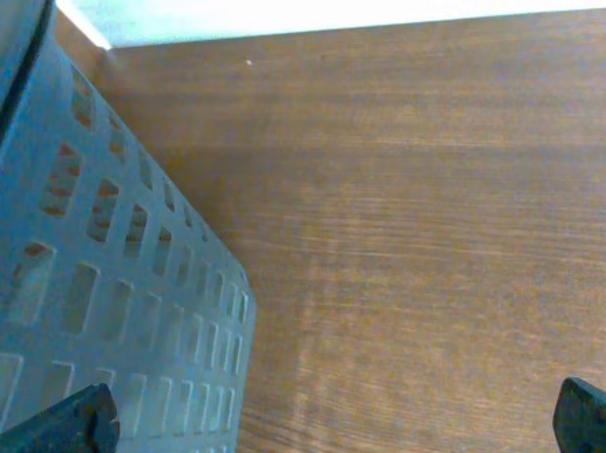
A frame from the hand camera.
how far is the hand from the grey perforated basket near 88,293 at the finger tips Answer: 11.7 cm
